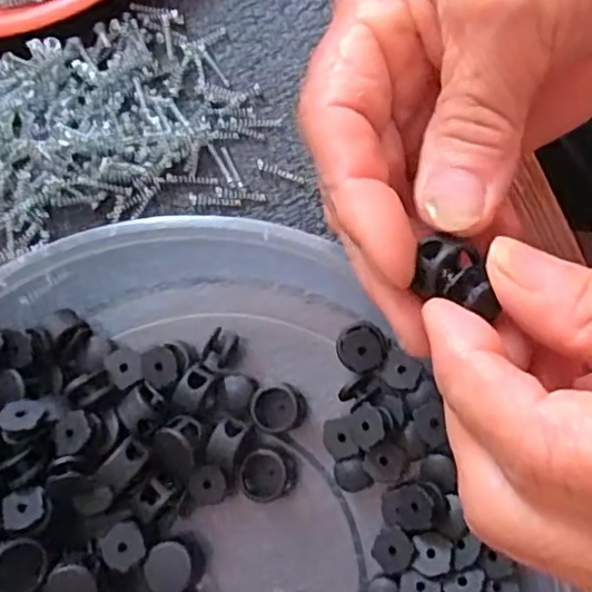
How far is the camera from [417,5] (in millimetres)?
158

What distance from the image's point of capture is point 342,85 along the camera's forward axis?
0.155 meters

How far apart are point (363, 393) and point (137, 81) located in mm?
153

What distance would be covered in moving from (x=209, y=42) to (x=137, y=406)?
147 mm

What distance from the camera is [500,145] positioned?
0.154m

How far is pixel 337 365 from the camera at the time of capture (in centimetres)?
23.2

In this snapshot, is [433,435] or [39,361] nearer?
[433,435]

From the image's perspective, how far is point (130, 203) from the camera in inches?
10.22

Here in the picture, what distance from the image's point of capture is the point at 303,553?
227mm

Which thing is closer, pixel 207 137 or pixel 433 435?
pixel 433 435

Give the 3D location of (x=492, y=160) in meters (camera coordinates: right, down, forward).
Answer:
(0.050, -0.034, 0.154)

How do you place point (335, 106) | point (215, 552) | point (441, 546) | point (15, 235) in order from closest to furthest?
1. point (335, 106)
2. point (441, 546)
3. point (215, 552)
4. point (15, 235)

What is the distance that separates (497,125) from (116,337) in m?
0.163

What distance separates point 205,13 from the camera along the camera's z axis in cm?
26.8

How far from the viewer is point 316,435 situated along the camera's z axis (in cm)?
23.0

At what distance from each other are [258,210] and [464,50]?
11.8cm

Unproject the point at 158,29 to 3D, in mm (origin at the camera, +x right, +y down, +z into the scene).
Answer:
(-55, -110, 266)

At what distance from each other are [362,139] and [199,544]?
0.157 metres

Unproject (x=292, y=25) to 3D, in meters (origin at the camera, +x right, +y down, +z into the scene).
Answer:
(-0.001, -0.112, 0.259)

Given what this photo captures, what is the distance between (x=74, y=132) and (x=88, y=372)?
92 mm

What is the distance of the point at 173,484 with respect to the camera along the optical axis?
0.231m

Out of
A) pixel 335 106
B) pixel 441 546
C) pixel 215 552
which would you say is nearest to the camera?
pixel 335 106

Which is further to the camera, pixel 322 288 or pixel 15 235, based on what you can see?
pixel 15 235
